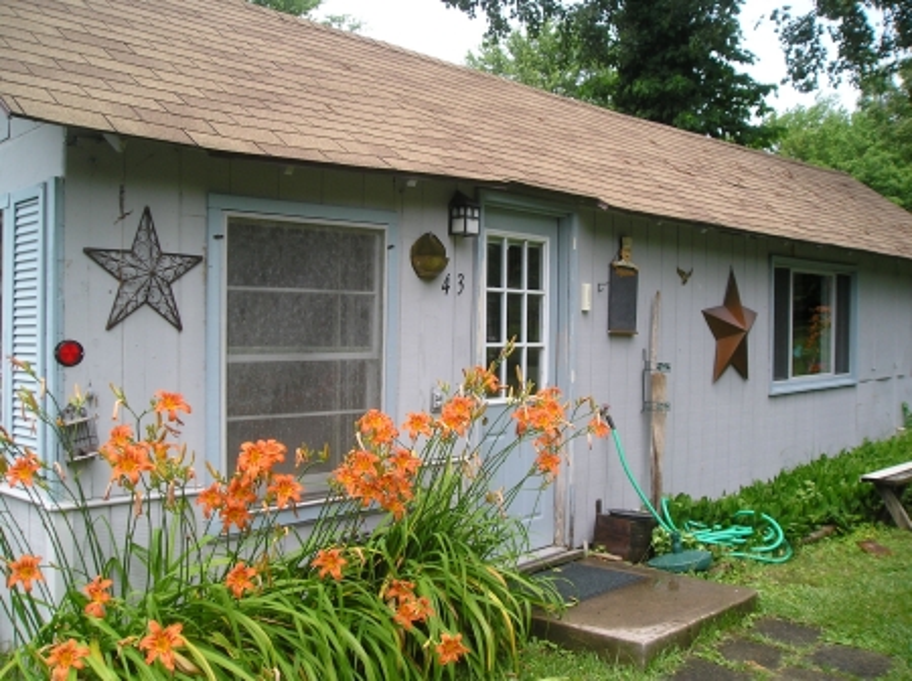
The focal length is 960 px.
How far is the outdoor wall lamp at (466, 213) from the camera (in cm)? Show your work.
Endpoints: (457, 190), (457, 235)
Actual size ≈ 27.8 cm
Size in the image = 235 − 190 = 45 px
Depth = focal length × actual size / size in the image = 960 × 27.8 / 45 = 593.1 cm
